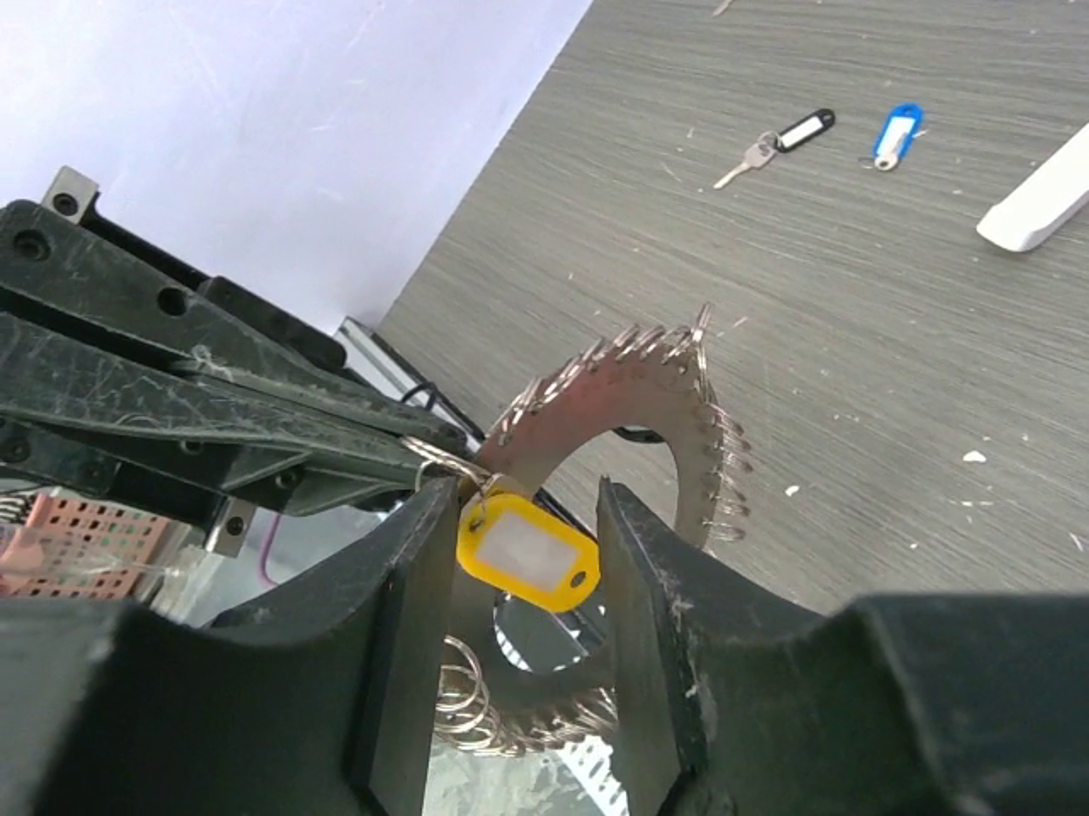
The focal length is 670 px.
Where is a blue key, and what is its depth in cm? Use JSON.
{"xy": [897, 133], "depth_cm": 47.7}
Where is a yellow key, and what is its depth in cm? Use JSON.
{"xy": [528, 558], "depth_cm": 17.6}
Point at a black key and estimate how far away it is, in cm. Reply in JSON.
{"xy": [792, 133], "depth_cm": 53.1}
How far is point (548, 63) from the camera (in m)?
0.812
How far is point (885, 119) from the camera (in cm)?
48.9
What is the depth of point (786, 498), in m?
0.446
